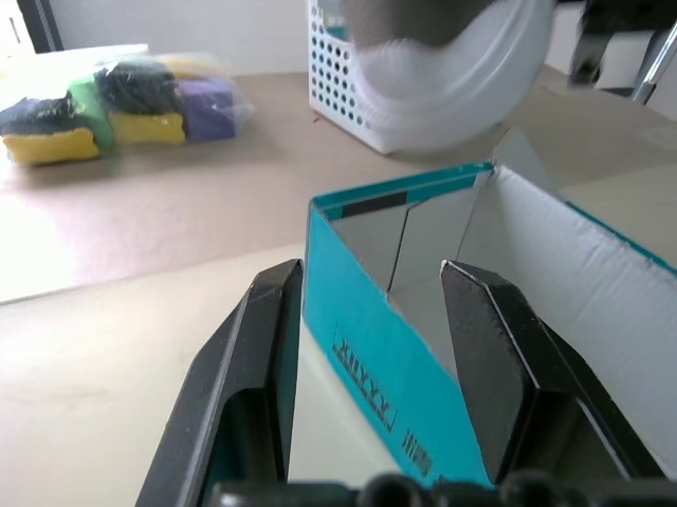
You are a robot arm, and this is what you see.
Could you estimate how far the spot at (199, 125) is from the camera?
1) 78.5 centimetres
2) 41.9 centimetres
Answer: 2
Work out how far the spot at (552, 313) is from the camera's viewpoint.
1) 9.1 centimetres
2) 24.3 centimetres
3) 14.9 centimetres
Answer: 2
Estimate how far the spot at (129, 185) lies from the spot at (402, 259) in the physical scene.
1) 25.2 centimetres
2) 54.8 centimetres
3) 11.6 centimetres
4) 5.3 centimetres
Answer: 1
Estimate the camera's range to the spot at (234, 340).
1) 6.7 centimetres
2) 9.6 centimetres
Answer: 1
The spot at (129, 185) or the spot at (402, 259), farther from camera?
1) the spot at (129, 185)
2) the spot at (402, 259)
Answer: 1
